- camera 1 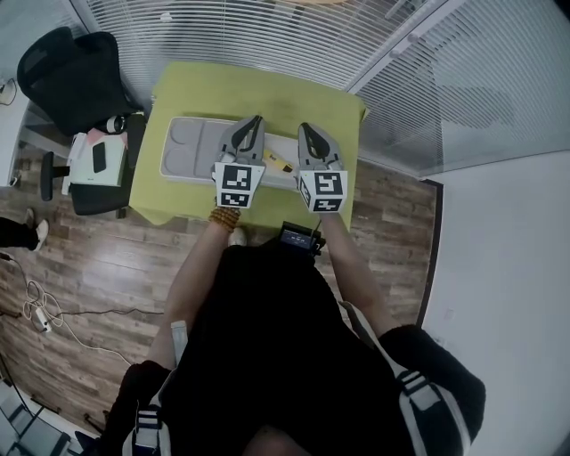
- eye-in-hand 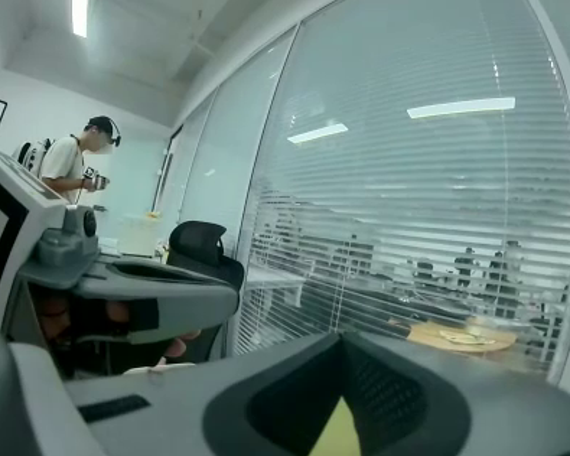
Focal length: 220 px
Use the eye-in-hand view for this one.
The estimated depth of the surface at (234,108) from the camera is 136.7 centimetres.
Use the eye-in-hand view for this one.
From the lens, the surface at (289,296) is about 71.2 centimetres away.
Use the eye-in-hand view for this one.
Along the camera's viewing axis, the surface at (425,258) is 39.6 centimetres out.
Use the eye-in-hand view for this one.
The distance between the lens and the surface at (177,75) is 319.0 centimetres.
